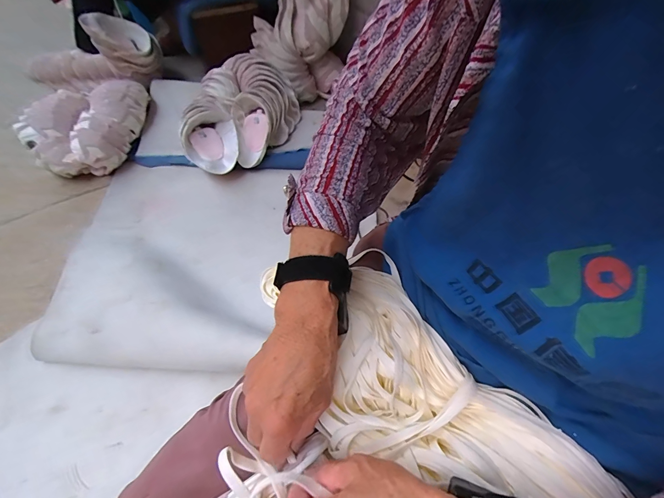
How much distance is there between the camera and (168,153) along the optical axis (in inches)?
44.78

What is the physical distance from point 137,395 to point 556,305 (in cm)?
73.9

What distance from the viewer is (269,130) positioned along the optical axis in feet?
3.45

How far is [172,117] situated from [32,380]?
3.079 ft

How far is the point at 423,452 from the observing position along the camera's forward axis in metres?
0.28

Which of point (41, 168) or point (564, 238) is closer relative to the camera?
point (564, 238)

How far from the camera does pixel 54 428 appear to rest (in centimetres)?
65.0

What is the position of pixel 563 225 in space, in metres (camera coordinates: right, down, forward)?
(0.148, -0.015, 0.215)

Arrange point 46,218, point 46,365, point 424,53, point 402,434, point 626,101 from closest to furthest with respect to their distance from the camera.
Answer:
point 626,101 → point 424,53 → point 402,434 → point 46,365 → point 46,218

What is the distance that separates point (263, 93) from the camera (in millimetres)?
1076

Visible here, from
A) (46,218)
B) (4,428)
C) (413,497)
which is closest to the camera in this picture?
(413,497)

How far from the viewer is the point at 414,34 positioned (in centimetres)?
23.5

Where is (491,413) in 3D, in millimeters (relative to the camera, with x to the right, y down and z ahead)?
(136, 140, 286)

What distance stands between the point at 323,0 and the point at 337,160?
1062 millimetres

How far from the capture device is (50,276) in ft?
2.88

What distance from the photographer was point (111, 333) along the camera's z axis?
0.67 m

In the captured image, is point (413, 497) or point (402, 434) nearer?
point (413, 497)

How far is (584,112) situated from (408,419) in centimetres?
27.1

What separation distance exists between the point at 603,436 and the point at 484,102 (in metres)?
0.27

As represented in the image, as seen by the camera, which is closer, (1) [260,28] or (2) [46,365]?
(2) [46,365]

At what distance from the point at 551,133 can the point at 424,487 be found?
0.743ft

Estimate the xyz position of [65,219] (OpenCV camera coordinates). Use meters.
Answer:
(-0.808, -0.088, 1.018)

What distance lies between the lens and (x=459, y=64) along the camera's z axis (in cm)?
23.0
